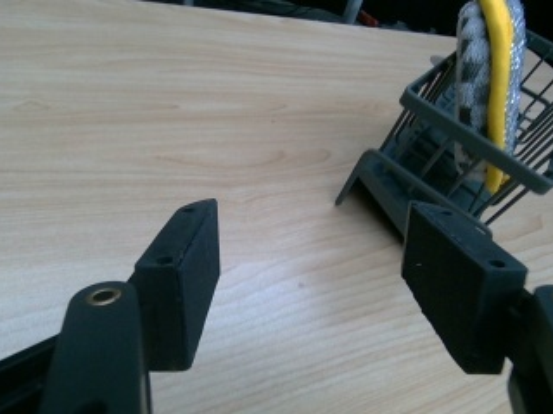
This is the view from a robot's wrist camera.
Distance of the spot at (216,335) from the lens? Answer in a sentence. The spot at (216,335) appears at a camera distance of 20.0 cm.
camera to the spot at (515,240) distance pls
Tell me briefly. The spot at (515,240) is at a depth of 31.3 cm.
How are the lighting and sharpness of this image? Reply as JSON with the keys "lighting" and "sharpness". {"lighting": "fairly even, with a soft bright reflection on the surface", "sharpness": "slightly soft"}
Depth estimate for the rack at (377,178), please. Answer in a sentence. The camera sees the rack at (377,178) at a depth of 24.8 cm.
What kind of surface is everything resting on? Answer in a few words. A light wood-grain tabletop
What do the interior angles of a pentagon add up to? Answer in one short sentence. They add up to 540 degrees.
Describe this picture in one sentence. Two black gripper fingers reach over a light wood-grain surface, with a dark rack or basket at the upper right holding a grey and yellow item that looks like a sponge or scrubber.
